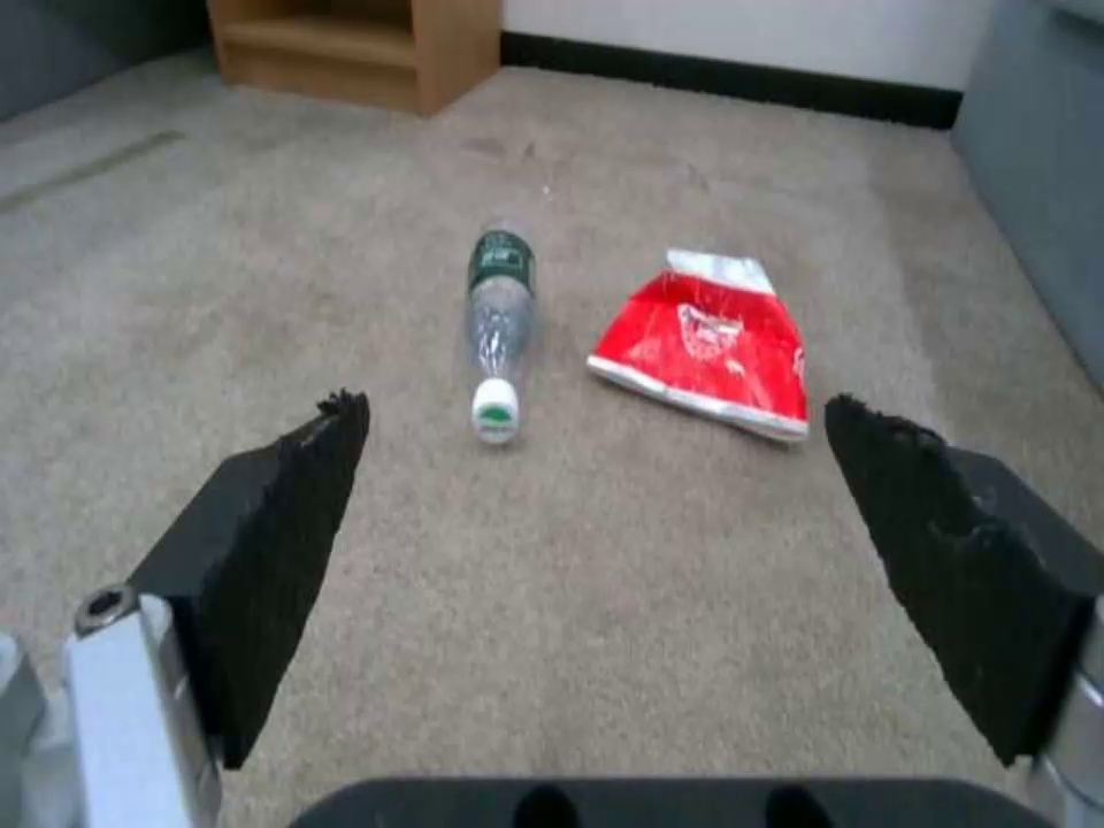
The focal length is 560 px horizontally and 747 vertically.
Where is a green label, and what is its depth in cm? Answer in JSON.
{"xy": [504, 254], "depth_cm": 43.3}
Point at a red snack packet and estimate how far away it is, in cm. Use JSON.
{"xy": [703, 340], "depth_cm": 41.8}
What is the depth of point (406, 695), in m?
0.27
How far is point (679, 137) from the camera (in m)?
0.85
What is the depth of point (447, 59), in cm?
90.8
